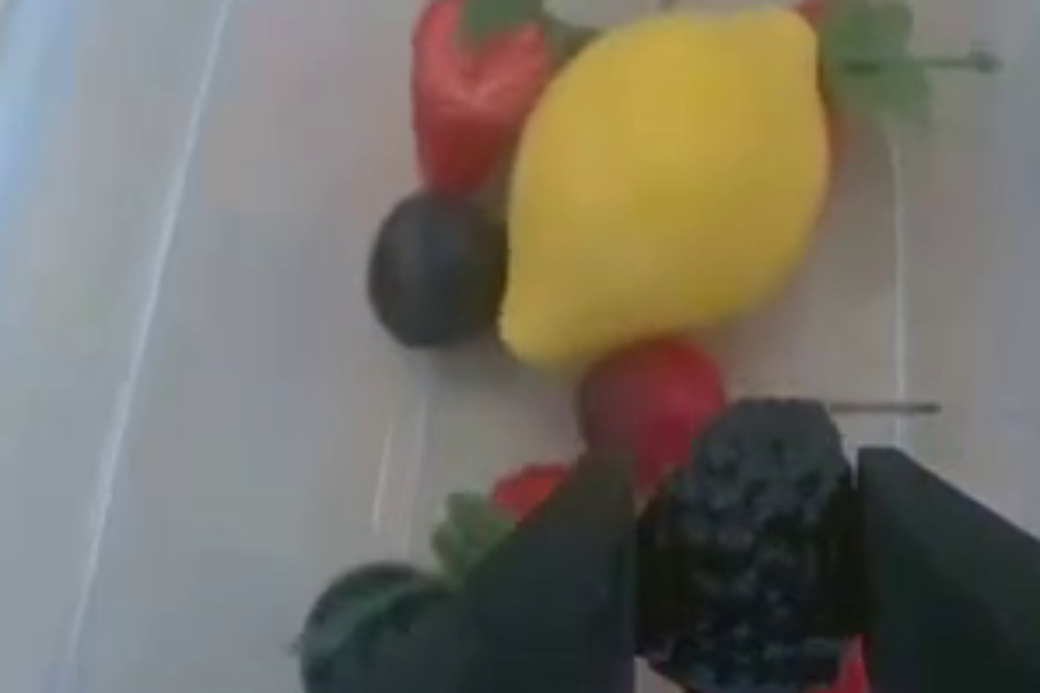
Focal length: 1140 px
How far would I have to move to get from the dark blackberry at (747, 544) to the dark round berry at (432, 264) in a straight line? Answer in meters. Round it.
0.08 m
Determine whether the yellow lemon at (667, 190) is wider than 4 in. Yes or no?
No
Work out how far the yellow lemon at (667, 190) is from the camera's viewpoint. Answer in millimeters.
139 mm
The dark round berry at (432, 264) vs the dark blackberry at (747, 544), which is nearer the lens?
The dark blackberry
